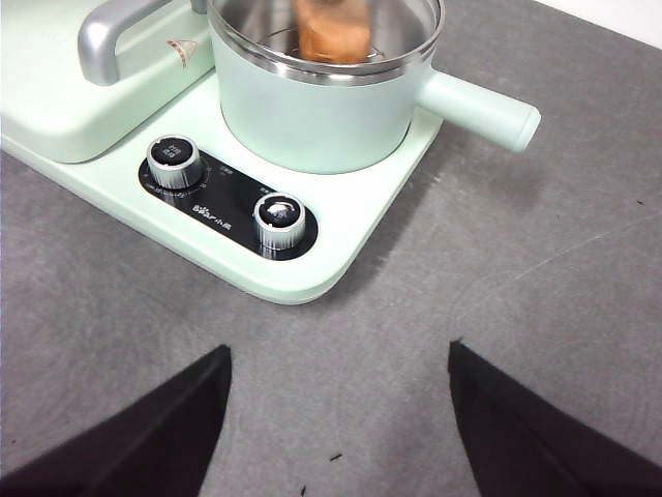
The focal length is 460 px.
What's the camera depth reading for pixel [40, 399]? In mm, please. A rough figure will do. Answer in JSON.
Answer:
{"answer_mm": 288}
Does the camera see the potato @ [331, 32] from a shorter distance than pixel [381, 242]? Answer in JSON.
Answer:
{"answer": true}
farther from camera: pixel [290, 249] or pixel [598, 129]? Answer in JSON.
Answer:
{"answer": "pixel [598, 129]"}
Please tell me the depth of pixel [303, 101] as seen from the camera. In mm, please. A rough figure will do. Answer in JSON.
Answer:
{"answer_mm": 287}
